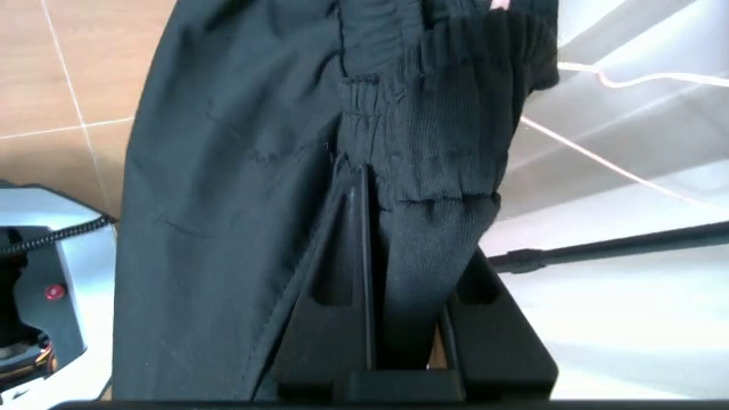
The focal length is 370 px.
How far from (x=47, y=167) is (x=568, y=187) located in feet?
4.073

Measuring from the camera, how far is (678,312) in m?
0.624

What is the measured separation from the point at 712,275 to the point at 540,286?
0.332 metres

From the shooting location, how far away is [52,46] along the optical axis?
995mm

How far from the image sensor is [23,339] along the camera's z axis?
2.373ft

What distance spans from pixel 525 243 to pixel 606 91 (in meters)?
0.372

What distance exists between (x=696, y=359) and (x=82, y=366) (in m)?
1.129

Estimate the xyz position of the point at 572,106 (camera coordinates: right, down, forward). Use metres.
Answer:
(0.394, -0.182, 0.678)

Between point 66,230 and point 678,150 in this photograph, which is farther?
point 66,230

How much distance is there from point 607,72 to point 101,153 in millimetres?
1190

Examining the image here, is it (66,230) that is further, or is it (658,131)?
(66,230)

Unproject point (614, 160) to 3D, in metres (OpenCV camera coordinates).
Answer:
(0.448, -0.078, 0.642)

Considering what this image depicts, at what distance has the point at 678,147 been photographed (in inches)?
21.92

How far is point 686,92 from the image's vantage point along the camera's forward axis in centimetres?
53.0

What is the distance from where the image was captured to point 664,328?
2.135ft

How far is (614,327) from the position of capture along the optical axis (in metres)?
0.731

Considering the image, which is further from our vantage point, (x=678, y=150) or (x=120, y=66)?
(x=120, y=66)

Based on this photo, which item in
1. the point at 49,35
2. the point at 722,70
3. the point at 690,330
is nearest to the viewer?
the point at 722,70

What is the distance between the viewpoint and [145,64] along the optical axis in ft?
3.554

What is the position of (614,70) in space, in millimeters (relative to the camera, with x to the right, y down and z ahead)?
(421, -222, 602)

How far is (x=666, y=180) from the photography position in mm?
582

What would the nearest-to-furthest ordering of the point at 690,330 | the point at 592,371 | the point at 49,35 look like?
1. the point at 690,330
2. the point at 592,371
3. the point at 49,35

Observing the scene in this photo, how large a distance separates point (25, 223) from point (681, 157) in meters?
1.224
